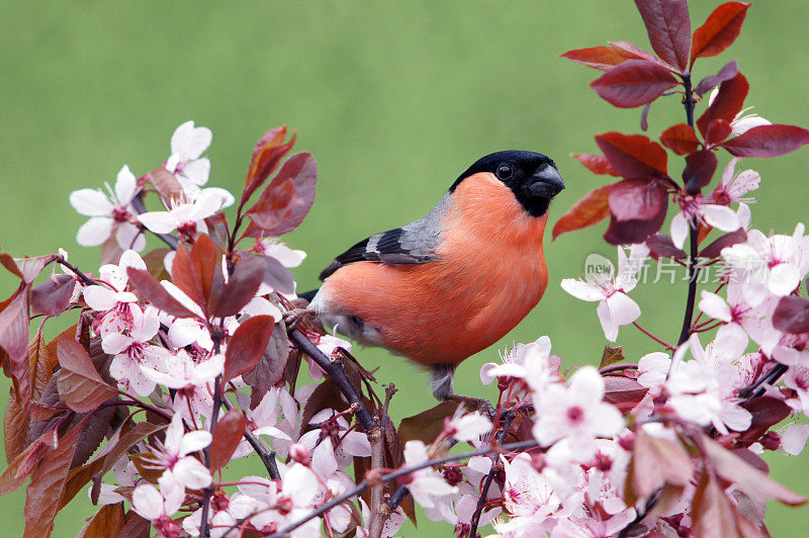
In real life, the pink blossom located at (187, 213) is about 3 cm long.
